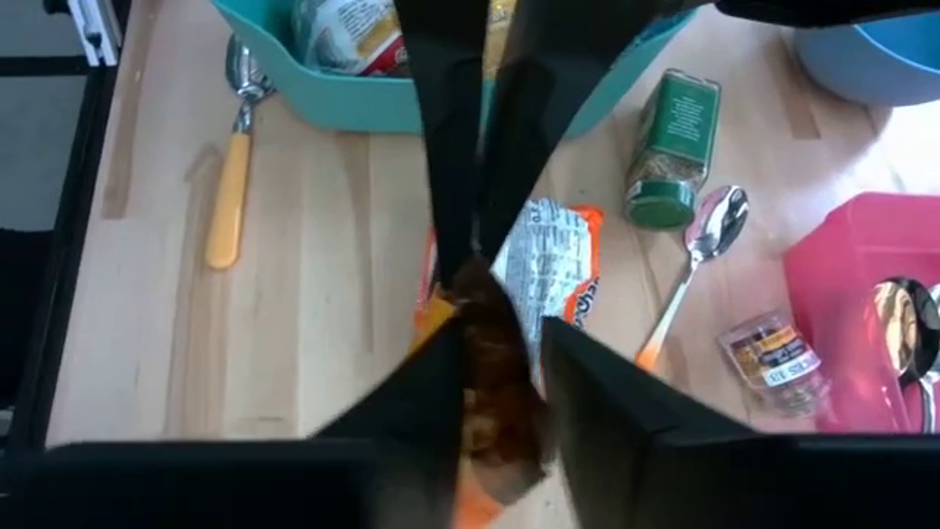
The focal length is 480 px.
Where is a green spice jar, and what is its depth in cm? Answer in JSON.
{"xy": [673, 149], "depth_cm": 31.0}
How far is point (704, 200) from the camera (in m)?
0.324
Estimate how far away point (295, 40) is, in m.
0.336
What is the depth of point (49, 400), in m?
0.276
